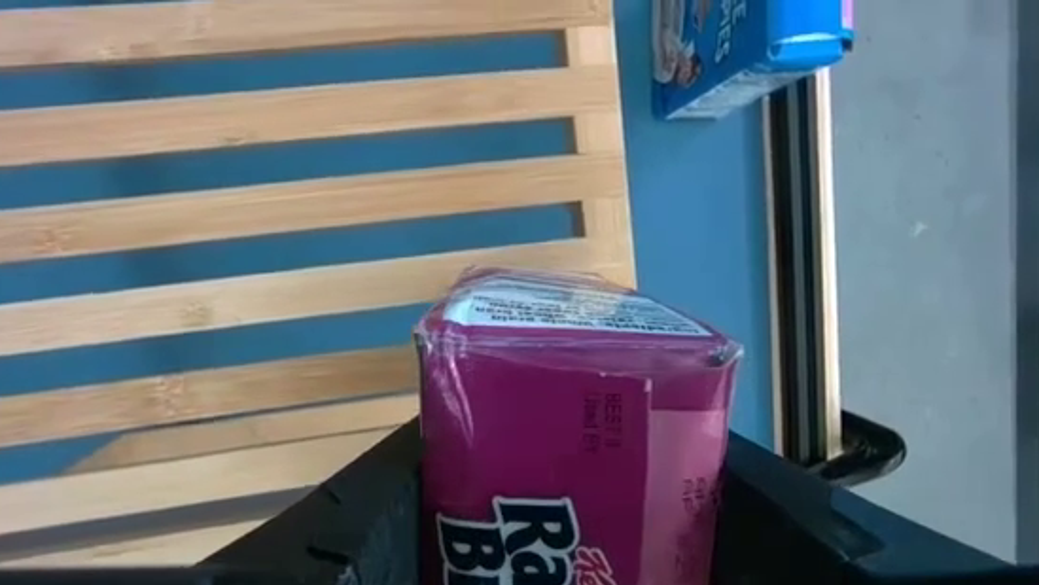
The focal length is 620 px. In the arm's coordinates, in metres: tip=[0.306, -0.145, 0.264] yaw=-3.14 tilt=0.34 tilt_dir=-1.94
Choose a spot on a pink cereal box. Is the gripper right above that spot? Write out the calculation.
Pink cereal box: pixel (576, 493)
Going straight down, the gripper lands at: (571, 441)
Error right in the picture ≈ -0.005 m
Error up in the picture ≈ 0.000 m
Picture right, in the arm's axes = (cos(yaw), sin(yaw)) = (cos(-3.14), sin(-3.14)) = (-1.000, -0.002)
Picture up, in the arm's axes = (-sin(yaw), cos(yaw)) = (0.002, -1.000)
Move = error right × picture right + error up × picture up = -0.005 × (-1.000, -0.002) + 0.000 × (0.002, -1.000) = (0.005, 0.000) m
Goal = tip + move = (0.306, -0.145) + (0.005, 0.000) = (0.311, -0.145) m
Distance to move = √(0.005² + 0.000²) = 0.005 m
Lined up (within 0.02 m)? 0.005 < 0.02, so yes
